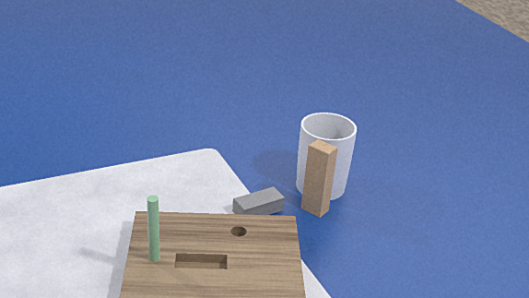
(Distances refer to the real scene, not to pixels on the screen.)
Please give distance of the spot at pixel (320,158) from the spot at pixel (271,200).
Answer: 6.9 cm
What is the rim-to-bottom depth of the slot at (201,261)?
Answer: 1.0 cm
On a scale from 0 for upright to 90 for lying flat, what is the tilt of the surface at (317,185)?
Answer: 0°
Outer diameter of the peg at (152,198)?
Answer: 1.0 cm
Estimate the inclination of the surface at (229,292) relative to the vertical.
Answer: 90°
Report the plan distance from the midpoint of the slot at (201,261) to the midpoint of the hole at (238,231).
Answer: 5.7 cm
